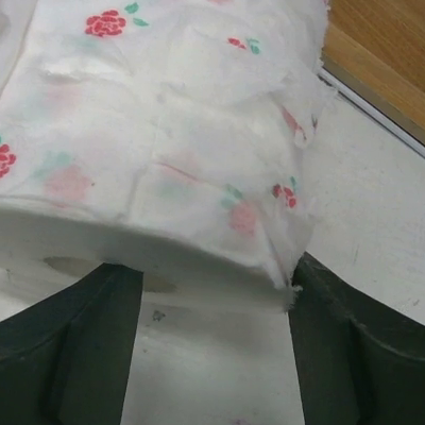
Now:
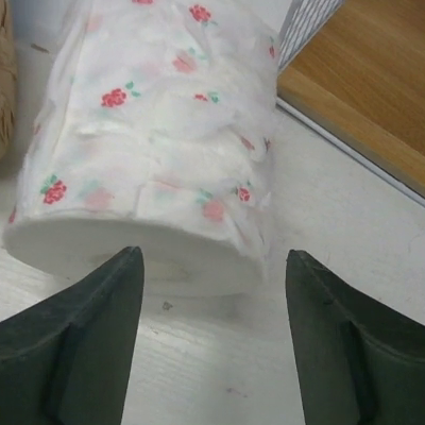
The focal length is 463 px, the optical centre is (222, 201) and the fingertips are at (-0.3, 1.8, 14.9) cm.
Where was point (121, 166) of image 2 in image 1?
[110, 135]
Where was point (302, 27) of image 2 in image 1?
out of view
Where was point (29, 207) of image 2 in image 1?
out of view
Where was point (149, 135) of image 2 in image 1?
[158, 90]
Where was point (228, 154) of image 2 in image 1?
[267, 134]
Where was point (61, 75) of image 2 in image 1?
out of view
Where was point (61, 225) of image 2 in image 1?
[0, 217]
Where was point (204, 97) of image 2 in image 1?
[241, 43]
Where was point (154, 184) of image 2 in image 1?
[160, 170]
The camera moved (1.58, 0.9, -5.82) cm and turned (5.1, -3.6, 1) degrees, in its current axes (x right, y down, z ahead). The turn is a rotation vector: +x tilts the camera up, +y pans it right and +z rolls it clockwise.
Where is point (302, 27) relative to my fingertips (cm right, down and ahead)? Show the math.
In image 1: out of view, so can't triangulate
Estimated depth ≈ 28.7 cm
Right of the camera = (x - centre x) * depth / focal length = (302 - 222) * 28.7 / 463 = 5.0 cm
Down from the camera = (y - centre y) * depth / focal length = (27 - 201) * 28.7 / 463 = -10.8 cm
Offset = (right, down, depth) - fingertips = (5.0, -10.8, 28.7) - (-0.3, 1.8, 14.9) = (5.3, -12.6, 13.8) cm
Between the fingers? no
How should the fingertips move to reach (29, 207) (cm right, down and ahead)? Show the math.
In image 1: out of view, so can't triangulate
Estimated depth ≈ 15.8 cm
Right of the camera = (x - centre x) * depth / focal length = (29 - 222) * 15.8 / 463 = -6.6 cm
Down from the camera = (y - centre y) * depth / focal length = (207 - 201) * 15.8 / 463 = 0.2 cm
Offset = (right, down, depth) - fingertips = (-6.6, 0.2, 15.8) - (-0.3, 1.8, 14.9) = (-6.3, -1.6, 0.9) cm
Between the fingers? no
